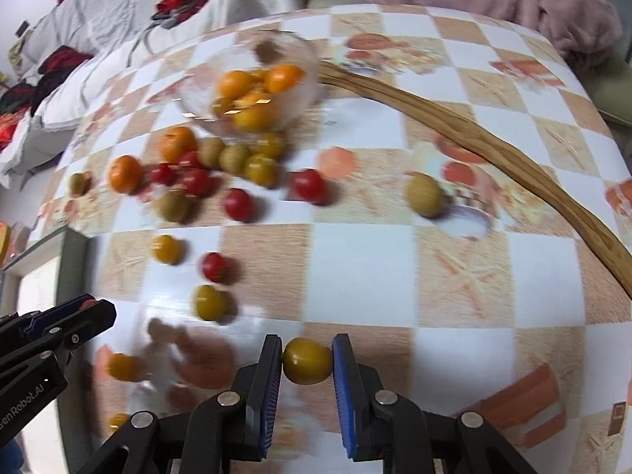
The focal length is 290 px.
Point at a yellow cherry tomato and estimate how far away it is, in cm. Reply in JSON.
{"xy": [307, 362], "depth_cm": 11.0}
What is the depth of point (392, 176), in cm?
18.6
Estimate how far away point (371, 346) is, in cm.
15.7
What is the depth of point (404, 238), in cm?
17.1
